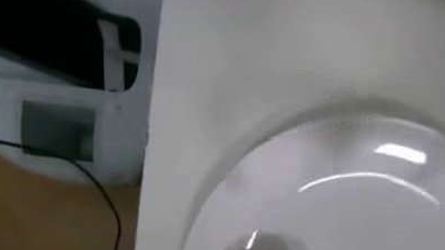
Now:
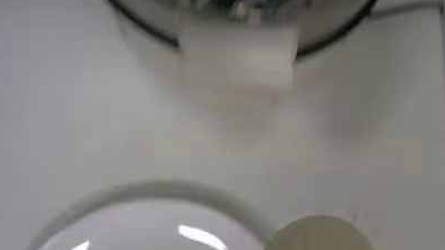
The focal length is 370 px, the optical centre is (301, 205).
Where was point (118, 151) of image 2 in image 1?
[329, 87]
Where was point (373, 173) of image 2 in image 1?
out of view
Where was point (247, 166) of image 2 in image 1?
out of view
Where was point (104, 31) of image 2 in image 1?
out of view
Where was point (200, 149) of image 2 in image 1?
[425, 96]
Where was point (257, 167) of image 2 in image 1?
out of view
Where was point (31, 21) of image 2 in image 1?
out of view
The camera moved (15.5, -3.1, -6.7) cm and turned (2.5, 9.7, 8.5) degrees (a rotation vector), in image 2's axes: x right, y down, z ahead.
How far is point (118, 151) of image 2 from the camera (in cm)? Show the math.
Same point in image 1: (329, 87)
Lens distortion: small
Corrected for the turn = (329, 87) rotated by (-2.5, -9.7, -8.5) degrees = (250, 106)
Shift in x = 250 - 118 = 132 px
Pixels from centre = 250 - 301 = -51 px
Depth = (focal length × move right - pixels from centre × move ahead) / shift = (370 × 15.5 - (-51) × (-6.7)) / 132 = (5735 - 341.7) / 132 = 5393.3 / 132 = 40.9 cm
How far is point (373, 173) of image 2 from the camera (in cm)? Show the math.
Same point in image 1: out of view, so can't triangulate
Depth ≈ 46.7 cm
